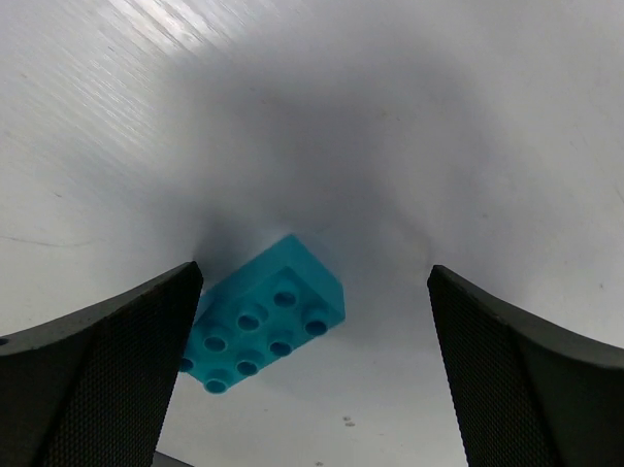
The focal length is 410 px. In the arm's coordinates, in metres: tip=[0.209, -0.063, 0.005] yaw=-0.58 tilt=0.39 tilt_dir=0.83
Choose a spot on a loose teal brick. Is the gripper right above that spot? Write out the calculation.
Loose teal brick: at (263, 318)
Going straight down, the gripper lands at: (312, 270)
Gap right in the image ≈ -0.016 m
Gap up in the image ≈ -0.001 m
Image right, in the arm's axes = (cos(yaw), sin(yaw)) = (cos(-0.58), sin(-0.58)) = (0.836, -0.548)
Image up, in the arm's axes = (-sin(yaw), cos(yaw)) = (0.548, 0.836)
Move = gap right * image right + gap up * image up = -0.016 * (0.836, -0.548) + (-0.001) * (0.548, 0.836) = (-0.014, 0.008) m
Goal = tip + move = (0.209, -0.063) + (-0.014, 0.008) = (0.195, -0.055) m
Distance to move = sqrt((-0.014)^2 + 0.008^2) = 0.016 m
Lined up (within 0.02 m)? 0.016 < 0.02, so yes
